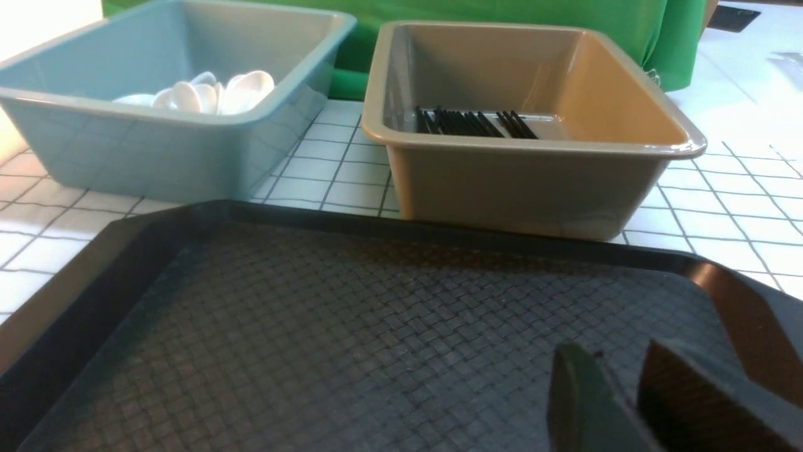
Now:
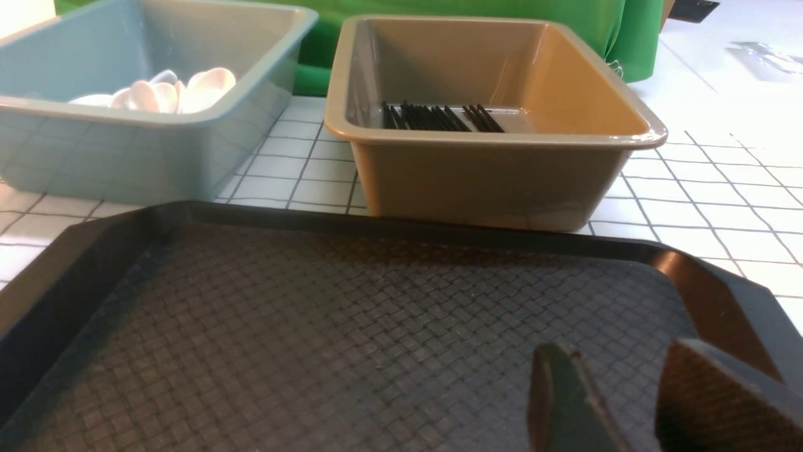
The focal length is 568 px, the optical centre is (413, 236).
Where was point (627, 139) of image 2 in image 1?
[665, 148]
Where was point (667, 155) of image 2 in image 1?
[704, 166]
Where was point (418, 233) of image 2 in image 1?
[450, 237]
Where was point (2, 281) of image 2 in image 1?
[48, 273]
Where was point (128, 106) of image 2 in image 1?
[169, 106]
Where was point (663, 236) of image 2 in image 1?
[698, 248]
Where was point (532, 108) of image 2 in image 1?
[567, 116]
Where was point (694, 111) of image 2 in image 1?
[732, 121]
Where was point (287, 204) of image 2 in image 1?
[321, 206]
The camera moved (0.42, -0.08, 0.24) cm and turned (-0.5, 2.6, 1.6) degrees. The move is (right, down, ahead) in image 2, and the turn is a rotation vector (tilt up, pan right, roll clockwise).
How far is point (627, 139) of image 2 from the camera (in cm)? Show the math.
Match in image 1: (665, 148)
Lens distortion: small
With the camera's turn undone = (665, 148) rotated by (0.5, -2.6, -1.6) degrees = (633, 138)
Shift in x = 633 - 627 = 6 px, too small to triangulate
Depth ≈ 37.0 cm
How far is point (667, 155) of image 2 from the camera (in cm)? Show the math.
Match in image 1: (704, 166)
Lens distortion: small
With the camera's turn undone = (704, 166) rotated by (0.5, -2.6, -1.6) degrees = (670, 155)
Shift in x = 670 - 667 = 3 px, too small to triangulate
Depth ≈ 56.5 cm
